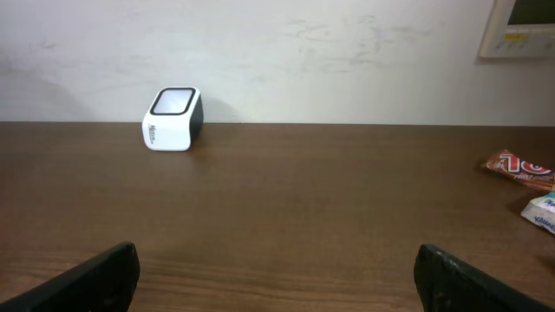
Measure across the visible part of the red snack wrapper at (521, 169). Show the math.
Real span ~ 2.9 cm
Opposite edges: (517, 180), (526, 161)
Span in the image = sqrt((526 - 517)**2 + (180 - 161)**2) = 21 px
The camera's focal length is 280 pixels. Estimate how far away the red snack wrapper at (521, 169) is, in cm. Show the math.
Distance from the camera = focal length * real span / span in the image = 280 * 2.9 / 21 = 38.7 cm
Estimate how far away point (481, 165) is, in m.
0.457
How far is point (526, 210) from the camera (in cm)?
34.5
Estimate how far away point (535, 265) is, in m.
0.288
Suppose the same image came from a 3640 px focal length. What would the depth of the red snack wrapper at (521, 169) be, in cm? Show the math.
Distance from the camera = focal length * real span / span in the image = 3640 * 2.9 / 21 = 502.7 cm
